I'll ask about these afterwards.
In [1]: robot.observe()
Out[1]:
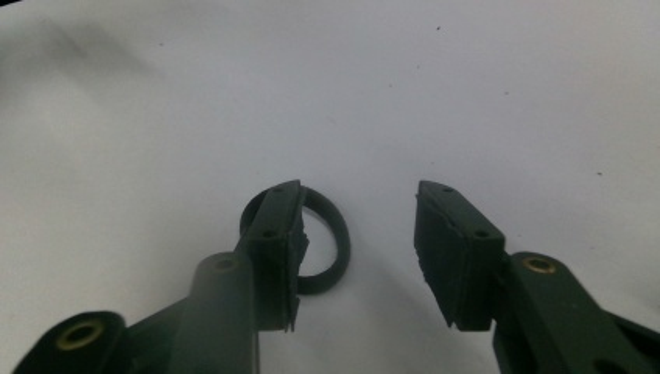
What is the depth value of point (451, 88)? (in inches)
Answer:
About 8 inches
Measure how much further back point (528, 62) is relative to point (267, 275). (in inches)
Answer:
About 5 inches
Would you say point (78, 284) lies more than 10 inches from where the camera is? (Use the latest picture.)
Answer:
No
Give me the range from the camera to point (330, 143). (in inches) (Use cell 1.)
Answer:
About 7 inches
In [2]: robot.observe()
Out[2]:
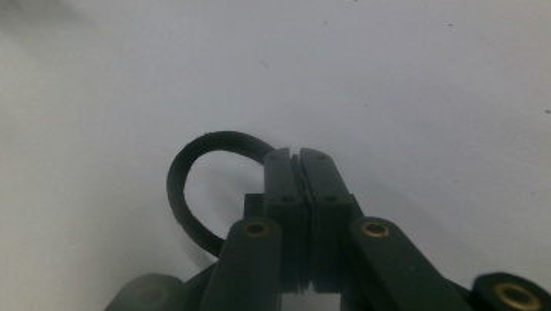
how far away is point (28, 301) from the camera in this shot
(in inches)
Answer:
About 5 inches
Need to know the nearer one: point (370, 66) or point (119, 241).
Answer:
Point (119, 241)
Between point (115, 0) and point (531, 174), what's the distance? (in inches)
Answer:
About 10 inches
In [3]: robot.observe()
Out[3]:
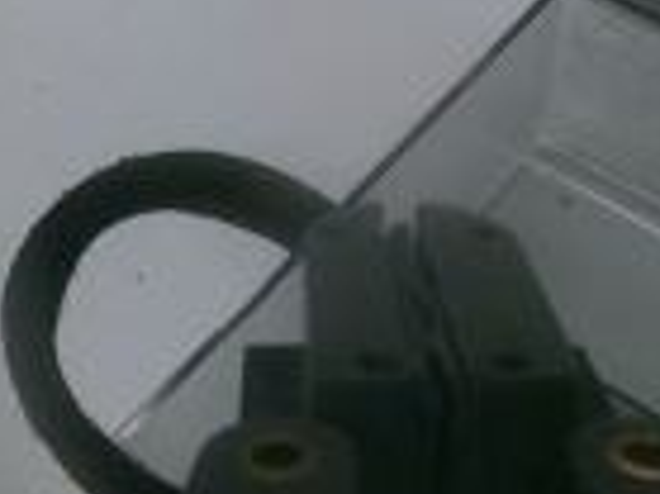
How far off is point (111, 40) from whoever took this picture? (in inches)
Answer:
About 10 inches
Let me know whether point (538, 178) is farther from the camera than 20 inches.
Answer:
No
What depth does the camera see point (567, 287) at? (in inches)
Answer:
About 8 inches
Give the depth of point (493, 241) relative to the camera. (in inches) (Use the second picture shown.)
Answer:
About 4 inches
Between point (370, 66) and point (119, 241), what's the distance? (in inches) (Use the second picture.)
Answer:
About 5 inches
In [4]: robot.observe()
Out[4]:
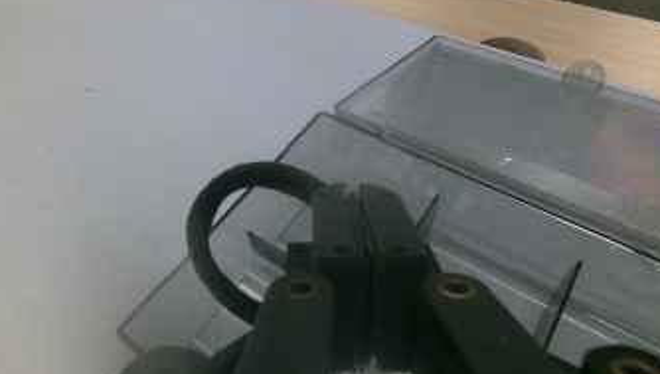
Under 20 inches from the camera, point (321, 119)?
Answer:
Yes
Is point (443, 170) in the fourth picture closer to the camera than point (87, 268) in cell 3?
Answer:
Yes
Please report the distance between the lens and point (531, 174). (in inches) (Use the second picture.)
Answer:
About 5 inches
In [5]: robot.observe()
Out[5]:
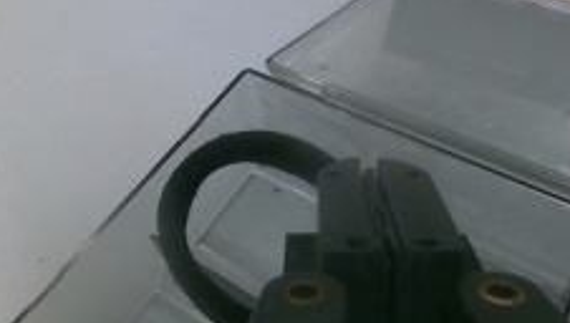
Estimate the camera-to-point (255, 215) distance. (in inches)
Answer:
About 8 inches
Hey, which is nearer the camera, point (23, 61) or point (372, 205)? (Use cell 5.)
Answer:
Point (372, 205)
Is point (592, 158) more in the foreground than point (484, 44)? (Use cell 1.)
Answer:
Yes
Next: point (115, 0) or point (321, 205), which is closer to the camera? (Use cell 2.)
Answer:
Point (321, 205)
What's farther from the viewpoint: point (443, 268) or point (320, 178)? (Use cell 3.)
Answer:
Point (320, 178)
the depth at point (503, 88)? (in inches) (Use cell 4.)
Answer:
About 10 inches
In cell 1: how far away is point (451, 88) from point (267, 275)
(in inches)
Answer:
About 7 inches
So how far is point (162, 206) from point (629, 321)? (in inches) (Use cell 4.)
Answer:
About 9 inches
